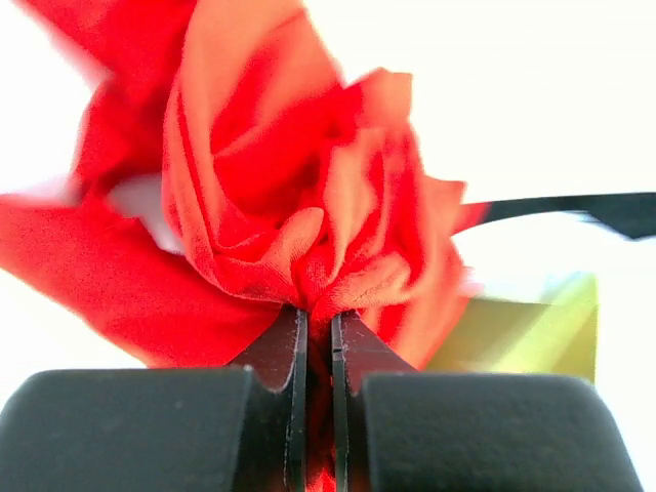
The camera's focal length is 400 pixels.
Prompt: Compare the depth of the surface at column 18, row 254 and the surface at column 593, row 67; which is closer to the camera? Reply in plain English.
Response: Of the surface at column 18, row 254 and the surface at column 593, row 67, the shallower in depth is the surface at column 18, row 254.

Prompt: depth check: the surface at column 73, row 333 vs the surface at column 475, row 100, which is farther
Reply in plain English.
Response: When the surface at column 73, row 333 and the surface at column 475, row 100 are compared by camera distance, the farther is the surface at column 475, row 100.

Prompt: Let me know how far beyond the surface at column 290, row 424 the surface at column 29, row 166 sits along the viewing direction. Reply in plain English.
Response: The surface at column 29, row 166 is farther from the camera than the surface at column 290, row 424 by 0.121 metres.

